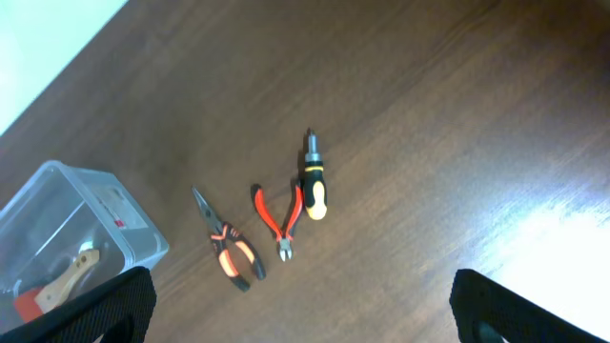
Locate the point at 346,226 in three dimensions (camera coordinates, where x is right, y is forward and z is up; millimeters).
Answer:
(59, 416, -75)

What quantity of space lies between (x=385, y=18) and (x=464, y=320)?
42.3 centimetres

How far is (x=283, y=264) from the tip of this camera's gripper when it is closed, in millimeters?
349

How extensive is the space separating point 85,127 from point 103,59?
0.383 ft

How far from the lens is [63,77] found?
0.525 meters

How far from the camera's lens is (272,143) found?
44.3 centimetres

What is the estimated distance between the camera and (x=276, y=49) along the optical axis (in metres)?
0.451

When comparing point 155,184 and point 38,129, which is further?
point 38,129

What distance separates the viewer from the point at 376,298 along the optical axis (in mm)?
403

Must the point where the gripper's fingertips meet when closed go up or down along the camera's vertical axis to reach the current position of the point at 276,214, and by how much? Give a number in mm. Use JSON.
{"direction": "down", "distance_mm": 27}

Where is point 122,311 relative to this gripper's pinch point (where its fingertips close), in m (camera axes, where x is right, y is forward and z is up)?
(-0.046, -0.016, -0.001)

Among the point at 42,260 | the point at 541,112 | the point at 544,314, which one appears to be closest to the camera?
the point at 544,314

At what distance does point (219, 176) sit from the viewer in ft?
1.496

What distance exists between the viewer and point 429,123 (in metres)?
0.402

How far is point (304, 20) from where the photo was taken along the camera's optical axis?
44.5 cm

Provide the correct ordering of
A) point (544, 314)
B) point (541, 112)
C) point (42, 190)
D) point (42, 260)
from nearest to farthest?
1. point (544, 314)
2. point (541, 112)
3. point (42, 190)
4. point (42, 260)

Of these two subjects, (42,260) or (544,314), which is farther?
(42,260)

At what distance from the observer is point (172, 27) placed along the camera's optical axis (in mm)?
488

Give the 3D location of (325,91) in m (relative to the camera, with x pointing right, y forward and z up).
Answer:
(0.032, 0.432, 0.110)

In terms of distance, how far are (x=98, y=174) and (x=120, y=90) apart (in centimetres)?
14.6

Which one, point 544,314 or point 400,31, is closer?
point 544,314

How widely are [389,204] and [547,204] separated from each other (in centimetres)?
18.5

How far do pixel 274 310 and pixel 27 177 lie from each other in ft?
1.583

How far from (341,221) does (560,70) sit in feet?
1.080

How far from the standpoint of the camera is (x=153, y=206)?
47.5 cm

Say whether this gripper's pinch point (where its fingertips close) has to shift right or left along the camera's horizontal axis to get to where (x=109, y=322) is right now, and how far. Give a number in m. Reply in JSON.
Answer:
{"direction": "left", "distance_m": 0.046}

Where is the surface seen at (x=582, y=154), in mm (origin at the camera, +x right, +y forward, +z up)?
(335, 365, 19)
